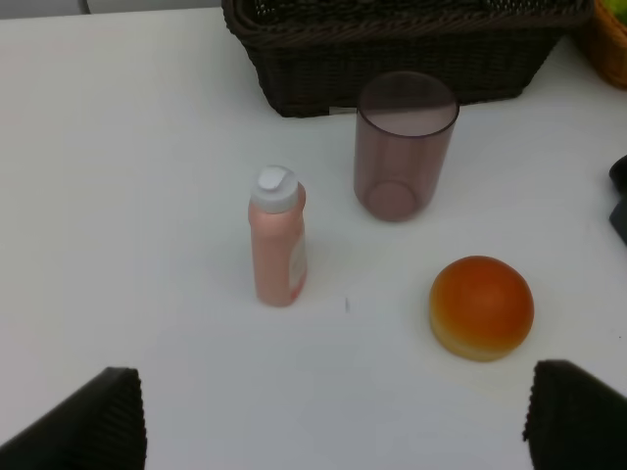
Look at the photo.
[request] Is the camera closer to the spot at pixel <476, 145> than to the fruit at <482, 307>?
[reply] nope
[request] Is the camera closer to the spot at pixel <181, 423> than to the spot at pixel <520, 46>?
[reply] yep
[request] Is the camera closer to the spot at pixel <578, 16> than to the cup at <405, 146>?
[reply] nope
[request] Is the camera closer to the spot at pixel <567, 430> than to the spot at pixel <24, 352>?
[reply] yep
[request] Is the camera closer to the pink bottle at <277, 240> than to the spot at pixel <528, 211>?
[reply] yep
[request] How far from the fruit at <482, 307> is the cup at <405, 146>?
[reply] about 113 mm
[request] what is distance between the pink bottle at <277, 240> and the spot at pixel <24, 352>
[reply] about 188 mm
